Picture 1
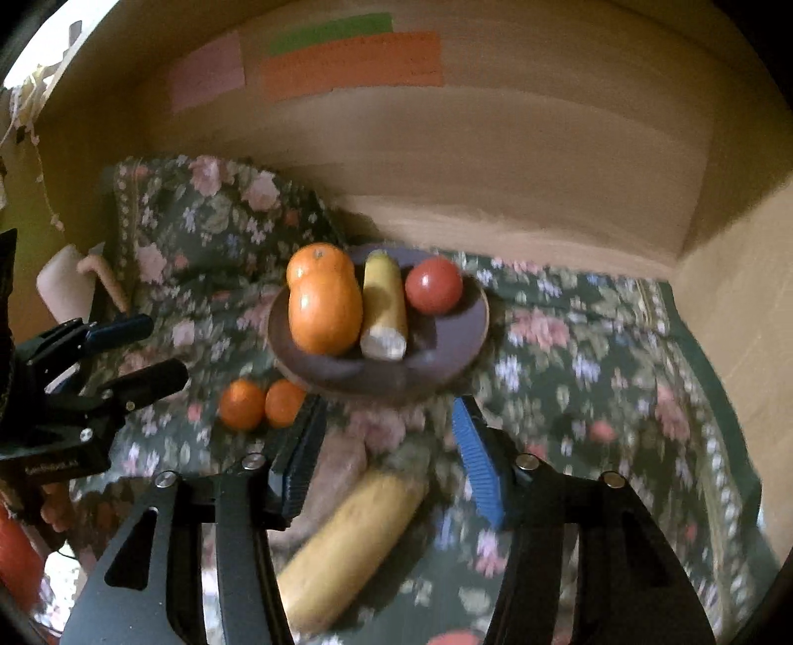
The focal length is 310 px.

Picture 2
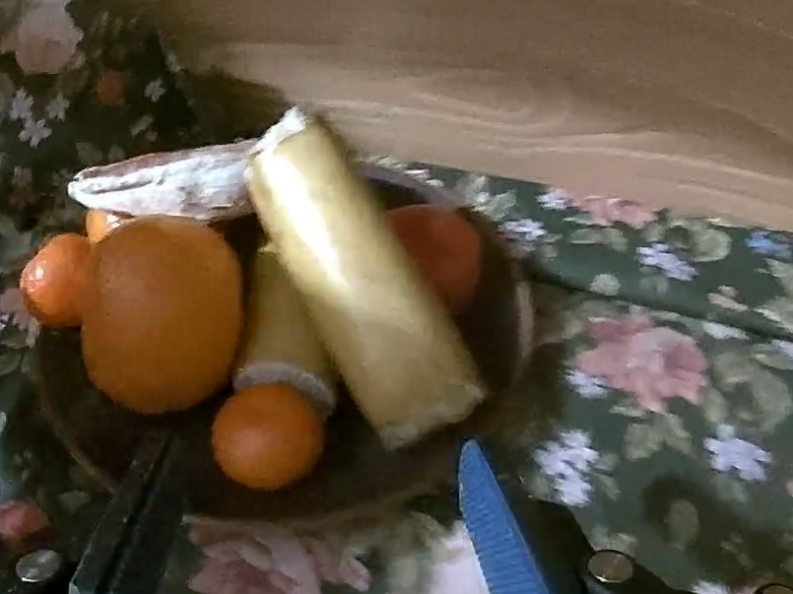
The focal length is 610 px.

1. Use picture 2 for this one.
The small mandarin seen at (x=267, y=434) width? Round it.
3 centimeters.
